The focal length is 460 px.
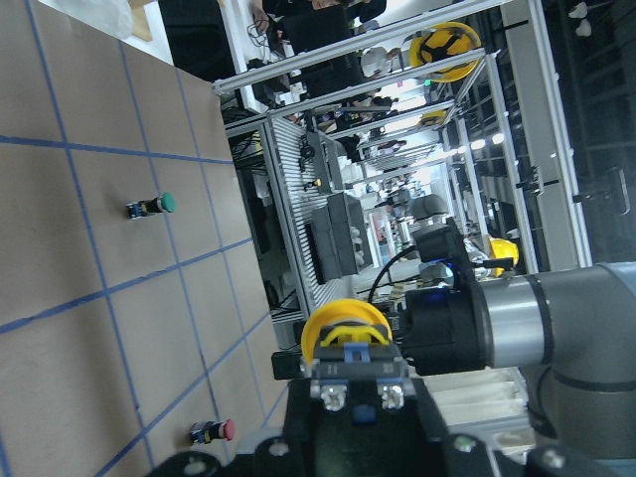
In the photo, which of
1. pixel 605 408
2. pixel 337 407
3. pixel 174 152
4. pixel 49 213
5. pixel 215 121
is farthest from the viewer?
pixel 215 121

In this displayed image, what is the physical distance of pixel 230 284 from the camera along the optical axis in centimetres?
122.4

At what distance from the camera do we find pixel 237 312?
1.240 metres

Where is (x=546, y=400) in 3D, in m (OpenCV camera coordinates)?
(0.200, 0.143, 0.408)

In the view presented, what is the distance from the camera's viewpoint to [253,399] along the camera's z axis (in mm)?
1228

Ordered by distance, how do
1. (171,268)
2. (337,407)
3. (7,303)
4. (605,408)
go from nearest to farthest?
(337,407) < (605,408) < (7,303) < (171,268)

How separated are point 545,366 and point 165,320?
28.79 inches

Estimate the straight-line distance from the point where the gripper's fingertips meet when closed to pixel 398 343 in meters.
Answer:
0.254

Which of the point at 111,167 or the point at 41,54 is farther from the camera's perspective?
the point at 111,167

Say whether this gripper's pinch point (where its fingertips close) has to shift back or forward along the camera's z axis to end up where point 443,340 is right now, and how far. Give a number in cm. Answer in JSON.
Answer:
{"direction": "forward", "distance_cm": 23.8}

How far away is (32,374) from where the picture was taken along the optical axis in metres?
0.620

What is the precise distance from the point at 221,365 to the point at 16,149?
2.126 ft

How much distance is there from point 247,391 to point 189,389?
0.891 ft

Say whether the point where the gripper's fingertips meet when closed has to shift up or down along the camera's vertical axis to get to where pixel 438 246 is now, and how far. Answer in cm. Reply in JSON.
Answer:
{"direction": "up", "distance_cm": 5.1}

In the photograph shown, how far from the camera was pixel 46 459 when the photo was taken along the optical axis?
2.021 feet

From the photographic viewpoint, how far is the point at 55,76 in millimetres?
762

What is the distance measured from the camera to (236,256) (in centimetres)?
129.8

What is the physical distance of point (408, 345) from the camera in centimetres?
40.2

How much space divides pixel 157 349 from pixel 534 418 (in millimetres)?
686

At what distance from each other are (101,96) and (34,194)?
0.915ft

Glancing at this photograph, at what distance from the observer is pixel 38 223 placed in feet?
2.223

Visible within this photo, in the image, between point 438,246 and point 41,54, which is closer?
point 438,246

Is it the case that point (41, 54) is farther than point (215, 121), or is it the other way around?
point (215, 121)

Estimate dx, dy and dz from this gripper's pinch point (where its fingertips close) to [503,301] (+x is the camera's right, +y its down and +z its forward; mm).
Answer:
(145, -5, 238)

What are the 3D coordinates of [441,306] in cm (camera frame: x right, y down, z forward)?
(10.7, 5.9, 40.8)

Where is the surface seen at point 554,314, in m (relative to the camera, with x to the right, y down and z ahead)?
(0.194, 0.062, 0.382)

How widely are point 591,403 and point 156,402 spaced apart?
0.730m
